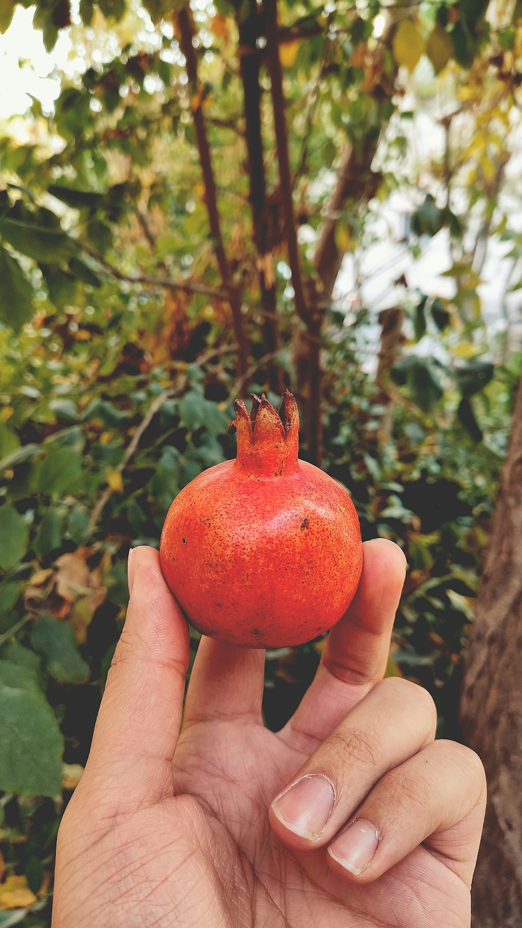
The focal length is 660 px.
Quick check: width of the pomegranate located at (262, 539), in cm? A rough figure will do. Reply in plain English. A gripper closing on the pomegranate located at (262, 539) needs an opening of about 5 cm.
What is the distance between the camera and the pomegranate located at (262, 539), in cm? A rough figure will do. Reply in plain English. The depth of the pomegranate located at (262, 539) is 17 cm.
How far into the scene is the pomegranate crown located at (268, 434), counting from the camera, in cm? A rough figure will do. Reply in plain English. Measured from the camera, the pomegranate crown located at (268, 434) is 18 cm away.
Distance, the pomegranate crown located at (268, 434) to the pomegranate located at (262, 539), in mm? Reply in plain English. The pomegranate located at (262, 539) lies at a distance from the pomegranate crown located at (268, 434) of about 31 mm.
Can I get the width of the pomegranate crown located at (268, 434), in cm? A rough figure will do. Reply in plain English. To fit around the pomegranate crown located at (268, 434), the fingers should spread 2 cm.
